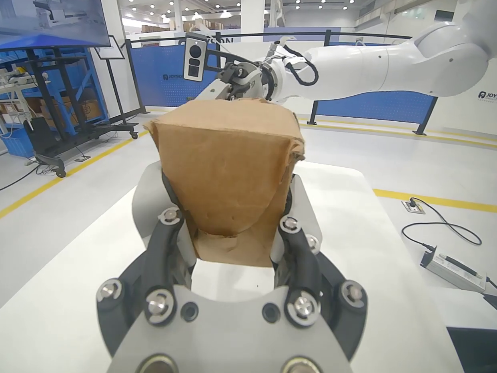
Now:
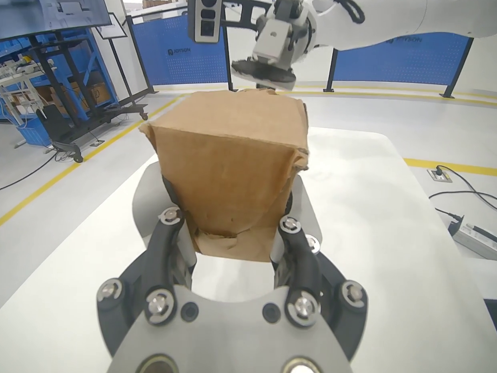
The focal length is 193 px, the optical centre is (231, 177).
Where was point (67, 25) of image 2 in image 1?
[67, 42]
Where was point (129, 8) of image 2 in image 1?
[128, 31]
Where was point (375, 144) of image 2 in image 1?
[350, 179]
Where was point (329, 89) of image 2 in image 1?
[312, 122]
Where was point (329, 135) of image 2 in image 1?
[310, 169]
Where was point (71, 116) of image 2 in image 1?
[58, 130]
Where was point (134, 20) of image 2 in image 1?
[133, 44]
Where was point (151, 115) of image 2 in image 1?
[142, 134]
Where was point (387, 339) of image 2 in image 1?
[357, 364]
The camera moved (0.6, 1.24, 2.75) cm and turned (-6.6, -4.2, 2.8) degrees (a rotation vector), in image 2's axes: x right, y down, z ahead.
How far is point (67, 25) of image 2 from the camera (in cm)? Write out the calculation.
Same point in image 1: (67, 42)
Lens distortion: too large to triangulate
Estimated depth ~ 154.2 cm
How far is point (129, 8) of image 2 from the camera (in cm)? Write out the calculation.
Same point in image 1: (128, 31)
Lens distortion: too large to triangulate
Estimated depth ~ 315.2 cm
